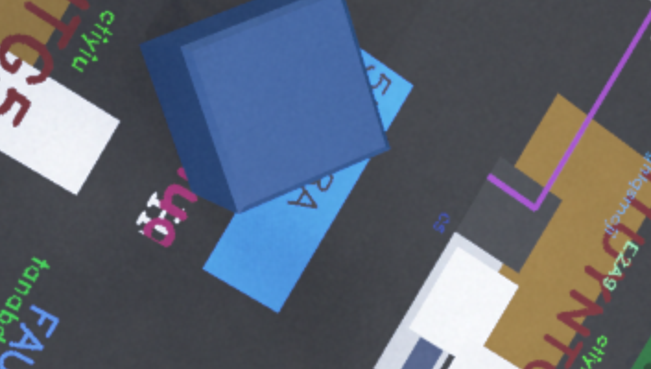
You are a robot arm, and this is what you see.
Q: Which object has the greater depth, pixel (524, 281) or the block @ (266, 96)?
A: pixel (524, 281)
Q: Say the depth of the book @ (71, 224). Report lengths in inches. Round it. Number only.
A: 10
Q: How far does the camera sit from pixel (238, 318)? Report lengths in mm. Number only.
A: 280
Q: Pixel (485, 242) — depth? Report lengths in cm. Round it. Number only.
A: 30
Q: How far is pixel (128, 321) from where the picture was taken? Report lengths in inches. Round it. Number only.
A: 11
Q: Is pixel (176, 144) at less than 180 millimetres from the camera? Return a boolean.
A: false
